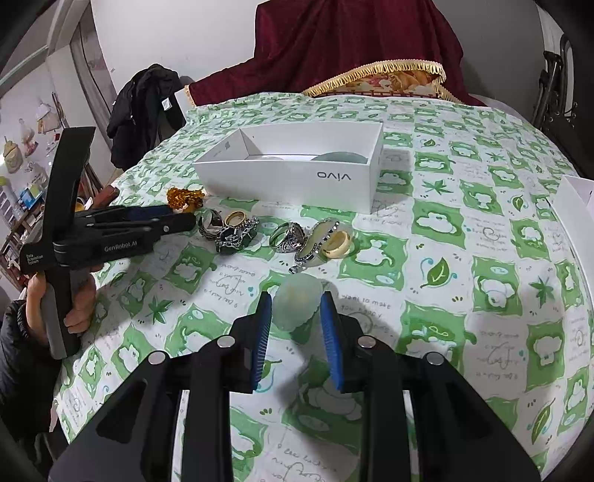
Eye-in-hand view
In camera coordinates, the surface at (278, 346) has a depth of 4.7 inches.
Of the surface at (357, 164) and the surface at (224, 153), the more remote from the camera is the surface at (224, 153).
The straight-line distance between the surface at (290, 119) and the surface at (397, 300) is 14.4 inches.
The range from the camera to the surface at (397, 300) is 4.8 inches.
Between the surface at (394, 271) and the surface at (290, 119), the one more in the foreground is the surface at (394, 271).
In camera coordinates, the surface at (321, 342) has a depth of 4.6 inches.
